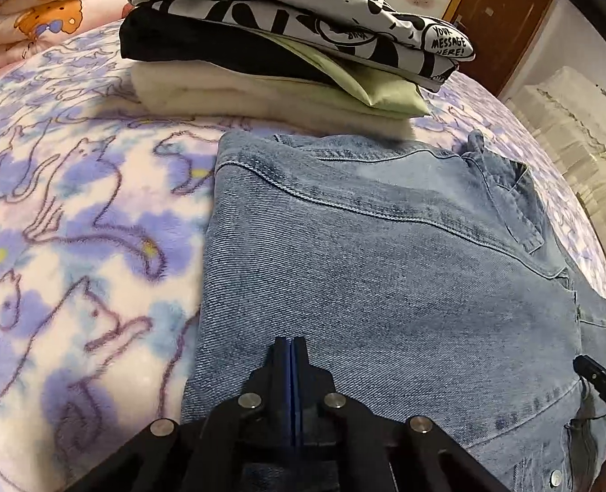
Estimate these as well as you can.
Question: what is distance of the spot at (96, 277) to the camera
[centimetres] Digits only.
Answer: 10.8

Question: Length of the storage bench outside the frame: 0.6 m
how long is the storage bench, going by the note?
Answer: 0.6 m

Question: Where along the depth axis is the bed seen at (57, 241), counting from the camera? [centimetres] Digits only.
Answer: 11.0

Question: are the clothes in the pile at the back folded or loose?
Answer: folded and stacked

Question: Between the bed seen at (57, 241) and the spot at (494, 236), what's the distance? [centimetres] Digits only.
Answer: 29.7

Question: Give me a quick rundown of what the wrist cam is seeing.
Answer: A blue garment is laid out on a soft, patterned cover with purple, blue and white tones, with the black gripper reaching in from the bottom. Behind it is a pile of folded fabric in cream, pale green, black and a black-and-white print. Something brown and a pale, ruffled fabric show at the upper right.

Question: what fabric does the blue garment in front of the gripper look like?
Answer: It looks like denim.

